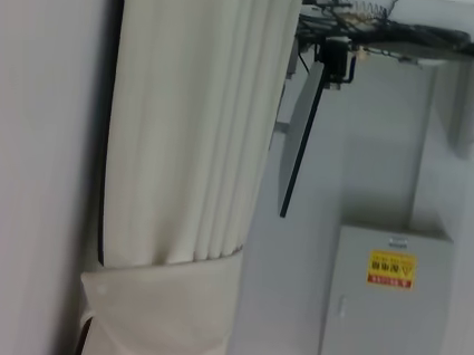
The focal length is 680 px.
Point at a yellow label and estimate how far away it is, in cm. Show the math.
Pixel: (390, 269)
Edges: (368, 266), (414, 272)
Size in pixels = √((414 - 368)² + (272 - 266)²) = 46 px
True size ≈ 16.6 cm
Depth = focal length · true size / size in pixels = 680 · 16.6 / 46 = 245.4 cm
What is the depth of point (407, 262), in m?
2.46
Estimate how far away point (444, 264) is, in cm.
246.7
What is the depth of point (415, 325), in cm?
246.8
